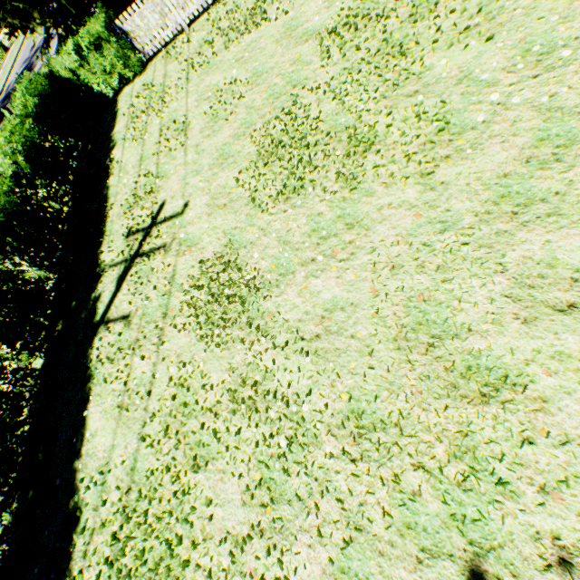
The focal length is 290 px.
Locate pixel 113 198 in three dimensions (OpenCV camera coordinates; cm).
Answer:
(-518, -267, 852)

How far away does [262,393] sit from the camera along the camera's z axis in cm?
430

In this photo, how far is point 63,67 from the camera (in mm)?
9969

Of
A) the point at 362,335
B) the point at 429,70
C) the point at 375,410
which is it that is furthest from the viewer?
the point at 429,70

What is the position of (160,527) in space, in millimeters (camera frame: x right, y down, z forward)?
(-1927, 3550, 4328)

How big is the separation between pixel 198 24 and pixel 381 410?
1306 cm

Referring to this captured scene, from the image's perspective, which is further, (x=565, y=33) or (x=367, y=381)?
(x=565, y=33)

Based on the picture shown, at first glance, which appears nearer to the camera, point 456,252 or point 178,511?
point 456,252

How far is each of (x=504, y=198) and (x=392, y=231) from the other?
1.37m

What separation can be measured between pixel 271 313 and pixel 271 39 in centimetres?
737

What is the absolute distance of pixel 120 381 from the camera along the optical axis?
5.80 meters

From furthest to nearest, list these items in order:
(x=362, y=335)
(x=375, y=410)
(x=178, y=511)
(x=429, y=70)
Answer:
1. (x=429, y=70)
2. (x=178, y=511)
3. (x=362, y=335)
4. (x=375, y=410)

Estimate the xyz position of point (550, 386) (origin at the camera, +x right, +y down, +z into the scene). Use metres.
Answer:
(2.61, 0.97, 2.90)

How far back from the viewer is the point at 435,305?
3615mm

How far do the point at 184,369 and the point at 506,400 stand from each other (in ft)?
15.2

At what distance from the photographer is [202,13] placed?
10.1m

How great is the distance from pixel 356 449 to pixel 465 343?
1804 mm

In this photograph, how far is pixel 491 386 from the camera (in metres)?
3.12

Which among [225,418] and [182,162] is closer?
[225,418]

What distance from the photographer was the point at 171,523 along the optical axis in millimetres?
4230

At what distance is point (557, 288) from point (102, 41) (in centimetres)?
1490

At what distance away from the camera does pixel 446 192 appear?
404 centimetres

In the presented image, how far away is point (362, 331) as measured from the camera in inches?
155
